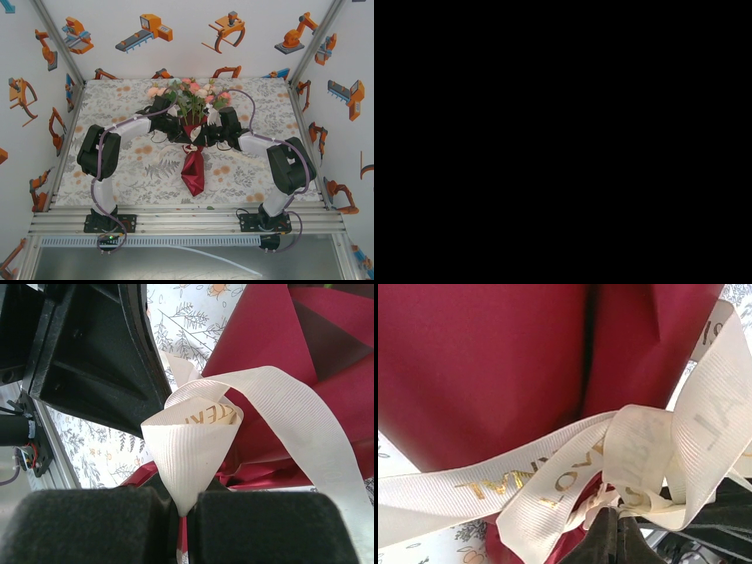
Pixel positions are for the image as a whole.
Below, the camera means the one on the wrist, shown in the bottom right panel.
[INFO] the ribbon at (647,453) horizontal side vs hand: right
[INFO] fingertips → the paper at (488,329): 8.0 centimeters
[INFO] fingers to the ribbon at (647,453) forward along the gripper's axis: 1.1 centimeters
